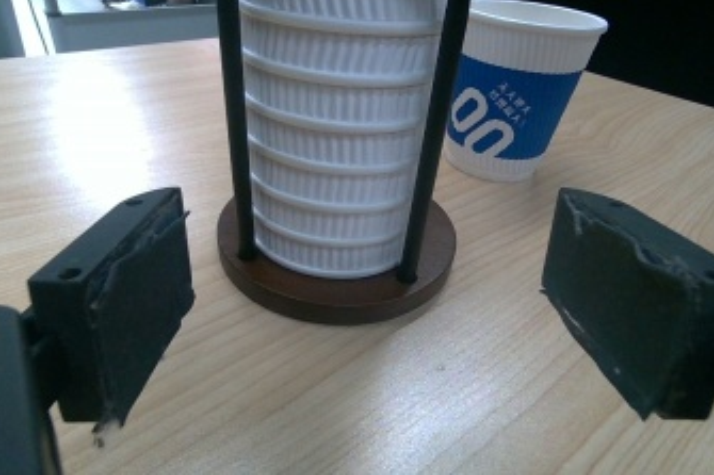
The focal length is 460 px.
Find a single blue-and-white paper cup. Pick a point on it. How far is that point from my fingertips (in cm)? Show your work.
Where the fingertips would meet: at (379, 227), depth ~ 11.2 cm
Single blue-and-white paper cup: at (521, 84), depth ~ 24.1 cm
Forward = object depth - fingertip depth = 24.1 - 11.2 = 12.9 cm
Right of the fingertips ~ 8.5 cm
Down from the fingertips ~ -7.3 cm
Straight-line distance = sqrt(forward**2 + right**2 + down**2) = sqrt(12.9**2 + 8.5**2 + (-7.3)**2) = 17.1 cm
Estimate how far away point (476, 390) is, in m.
0.15
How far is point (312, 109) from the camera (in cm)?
14.4
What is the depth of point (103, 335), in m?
0.07
